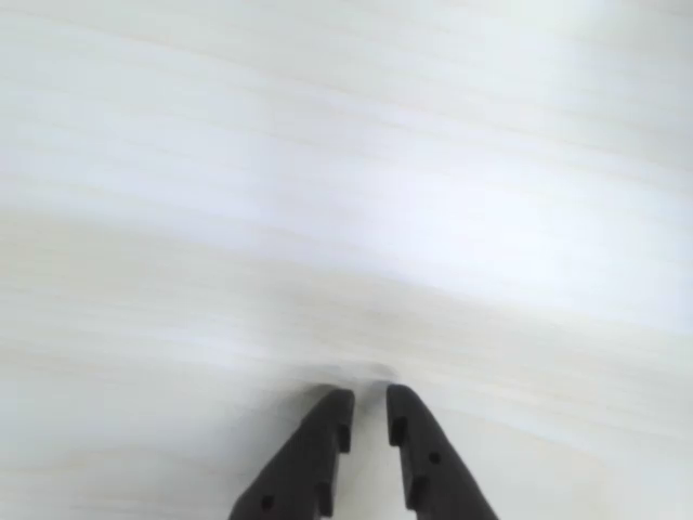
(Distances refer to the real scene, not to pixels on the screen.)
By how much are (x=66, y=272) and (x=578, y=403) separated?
0.569 ft

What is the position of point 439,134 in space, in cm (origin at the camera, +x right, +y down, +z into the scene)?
(4.1, -4.9, 12.4)

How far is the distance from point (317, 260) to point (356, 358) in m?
0.035

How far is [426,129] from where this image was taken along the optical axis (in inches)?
4.89

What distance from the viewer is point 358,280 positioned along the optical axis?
0.406 feet

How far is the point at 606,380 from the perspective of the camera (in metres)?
0.126

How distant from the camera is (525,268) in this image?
12.5 centimetres

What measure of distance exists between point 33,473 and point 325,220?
0.414ft

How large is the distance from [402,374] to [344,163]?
0.237ft

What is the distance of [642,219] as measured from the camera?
126mm

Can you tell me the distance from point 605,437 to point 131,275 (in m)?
0.167

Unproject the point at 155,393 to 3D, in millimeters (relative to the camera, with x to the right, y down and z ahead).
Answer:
(-52, 35, 122)

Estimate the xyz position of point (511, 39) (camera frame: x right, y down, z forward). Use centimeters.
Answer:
(6.5, -8.1, 12.5)

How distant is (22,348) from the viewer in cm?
12.1

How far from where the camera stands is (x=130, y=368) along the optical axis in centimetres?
12.2

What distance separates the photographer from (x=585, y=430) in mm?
126

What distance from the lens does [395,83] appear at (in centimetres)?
12.4

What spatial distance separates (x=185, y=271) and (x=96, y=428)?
0.190 feet
